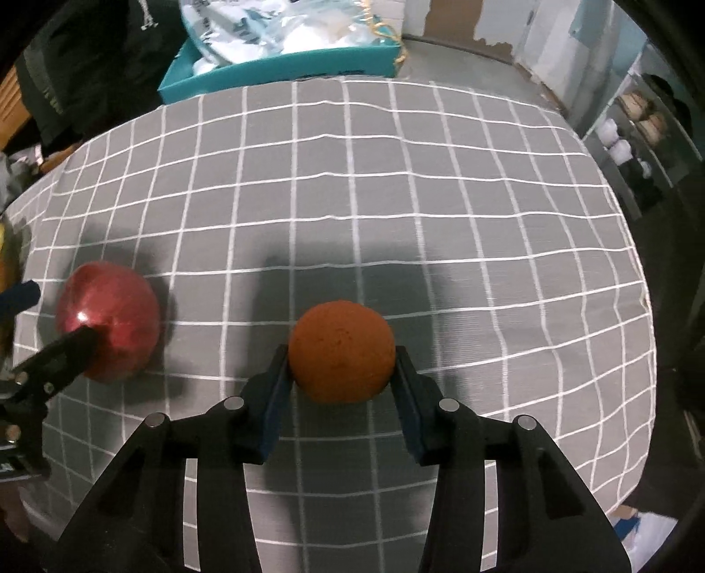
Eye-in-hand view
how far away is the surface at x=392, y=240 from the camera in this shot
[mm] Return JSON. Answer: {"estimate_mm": 168}
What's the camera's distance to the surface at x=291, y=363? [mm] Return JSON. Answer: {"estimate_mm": 100}
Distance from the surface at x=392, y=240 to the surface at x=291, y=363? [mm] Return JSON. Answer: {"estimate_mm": 103}
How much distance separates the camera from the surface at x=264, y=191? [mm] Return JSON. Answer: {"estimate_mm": 180}
